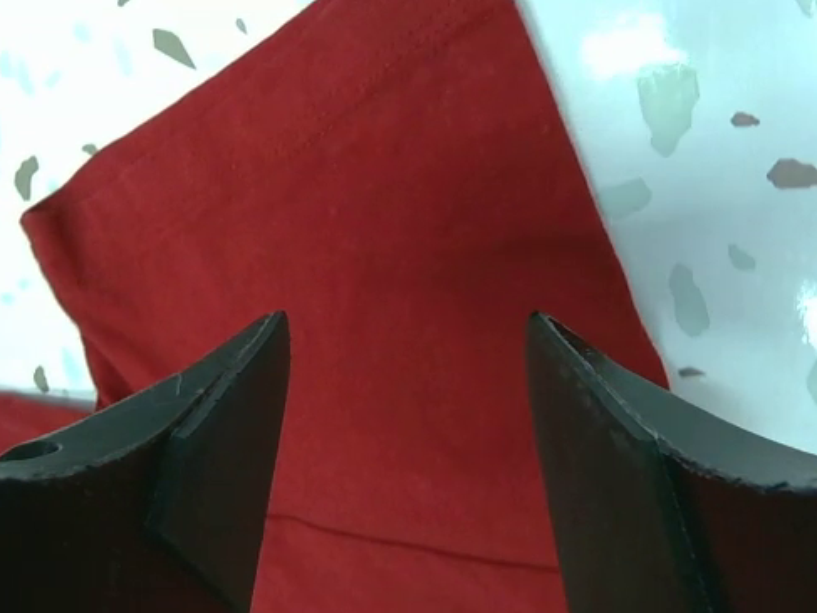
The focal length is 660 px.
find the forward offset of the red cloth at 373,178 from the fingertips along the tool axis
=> The forward distance from the fingertips along the gripper's axis to the red cloth at 373,178 is 4.5 cm.
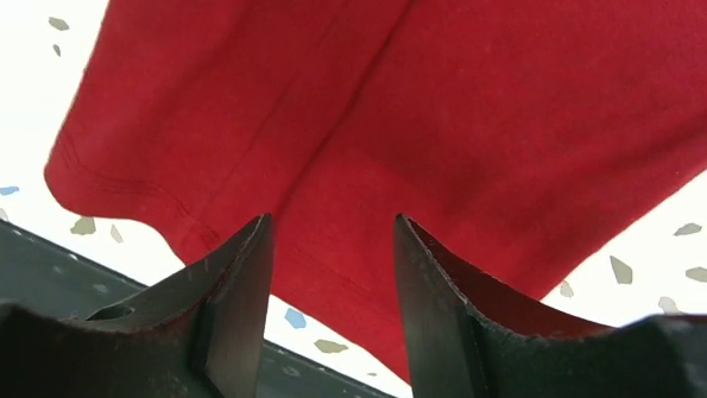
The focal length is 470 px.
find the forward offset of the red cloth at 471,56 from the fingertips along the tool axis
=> The forward distance from the fingertips along the gripper's axis to the red cloth at 471,56 is 6.2 cm.
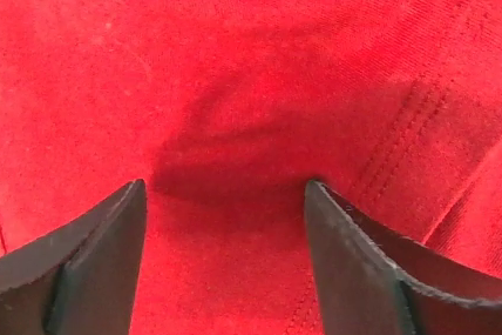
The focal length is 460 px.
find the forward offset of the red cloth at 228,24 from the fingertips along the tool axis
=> The forward distance from the fingertips along the gripper's axis to the red cloth at 228,24 is 2.2 cm.
